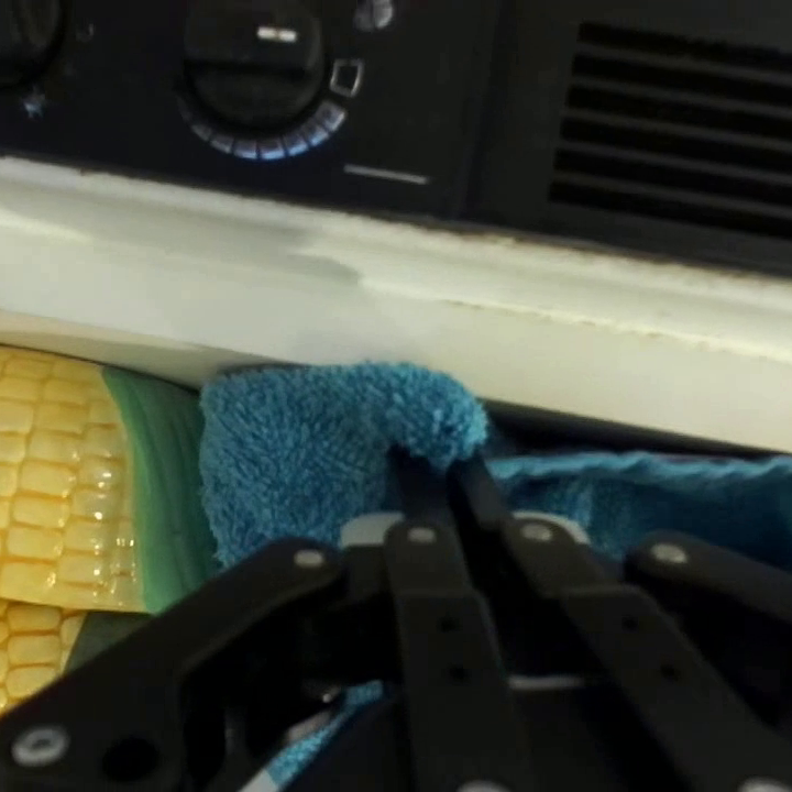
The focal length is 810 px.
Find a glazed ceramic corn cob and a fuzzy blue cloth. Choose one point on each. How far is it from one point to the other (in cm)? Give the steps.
Glazed ceramic corn cob: pixel (6, 480), depth ≈ 20.7 cm
Fuzzy blue cloth: pixel (304, 425), depth ≈ 16.9 cm
Offset across the image ≈ 7.8 cm
Depth offset = 20.7 - 16.9 = 3.8 cm
Straight-line distance = √(offset across the image² + depth offset²) = √(7.8² + 3.8²) = 8.7 cm
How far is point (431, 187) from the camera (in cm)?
14.7
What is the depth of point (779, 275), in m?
0.144
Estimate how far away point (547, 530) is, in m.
0.128
